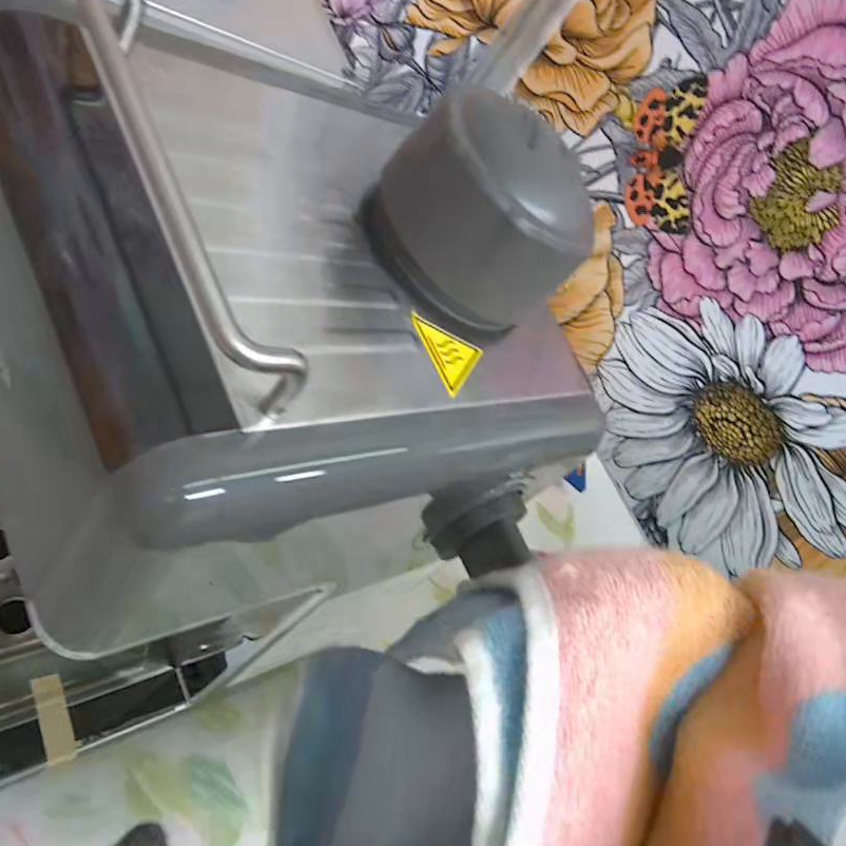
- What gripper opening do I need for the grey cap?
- 6.9cm.
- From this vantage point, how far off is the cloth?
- 13.7cm.
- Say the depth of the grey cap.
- 23.4cm.
